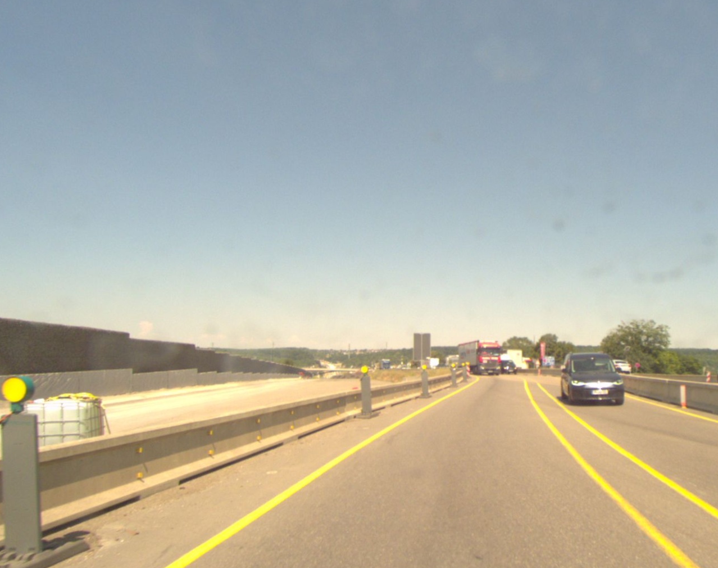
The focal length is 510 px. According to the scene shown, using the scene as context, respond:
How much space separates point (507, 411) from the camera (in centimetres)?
1561

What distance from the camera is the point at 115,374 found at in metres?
42.7

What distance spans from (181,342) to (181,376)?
12.6 feet

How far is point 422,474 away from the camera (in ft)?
23.8

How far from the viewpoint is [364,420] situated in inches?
560

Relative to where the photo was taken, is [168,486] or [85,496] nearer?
[85,496]

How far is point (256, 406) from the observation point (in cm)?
2532

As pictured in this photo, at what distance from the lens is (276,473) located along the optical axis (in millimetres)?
7936

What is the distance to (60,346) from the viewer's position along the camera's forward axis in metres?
35.8

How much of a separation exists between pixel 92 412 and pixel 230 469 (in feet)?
11.4

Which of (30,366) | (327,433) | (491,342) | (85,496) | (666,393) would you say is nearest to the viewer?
(85,496)

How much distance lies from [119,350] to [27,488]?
4332 cm

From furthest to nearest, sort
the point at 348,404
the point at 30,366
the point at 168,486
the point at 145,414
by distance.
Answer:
1. the point at 30,366
2. the point at 145,414
3. the point at 348,404
4. the point at 168,486

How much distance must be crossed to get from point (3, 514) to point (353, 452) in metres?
5.80

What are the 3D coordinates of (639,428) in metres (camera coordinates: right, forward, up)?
(6.48, 10.52, -3.24)

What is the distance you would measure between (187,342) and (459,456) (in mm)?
57814

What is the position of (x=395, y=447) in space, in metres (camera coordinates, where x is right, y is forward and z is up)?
(0.78, 9.86, -3.23)

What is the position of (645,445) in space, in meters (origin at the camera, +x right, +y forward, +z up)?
(5.46, 8.61, -2.99)

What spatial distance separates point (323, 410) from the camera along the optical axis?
40.6 ft

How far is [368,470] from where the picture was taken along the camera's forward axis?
7804 mm

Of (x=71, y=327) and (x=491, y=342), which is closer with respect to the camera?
(x=71, y=327)

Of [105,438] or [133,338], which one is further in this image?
[133,338]

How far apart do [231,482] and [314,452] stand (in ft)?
8.13
